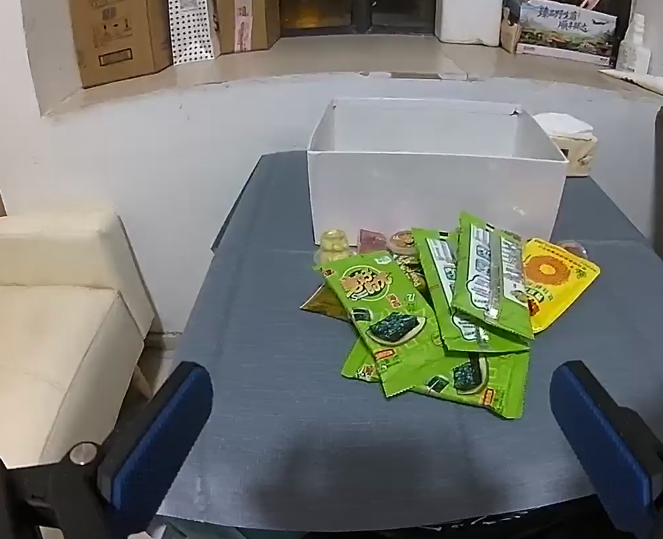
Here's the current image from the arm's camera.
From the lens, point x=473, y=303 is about 0.318 m away.
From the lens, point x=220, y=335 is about 0.388 m away.
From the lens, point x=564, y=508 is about 0.246 m away.
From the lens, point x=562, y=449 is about 0.263 m away.
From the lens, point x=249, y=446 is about 0.297 m away.
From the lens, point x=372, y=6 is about 1.040 m away.
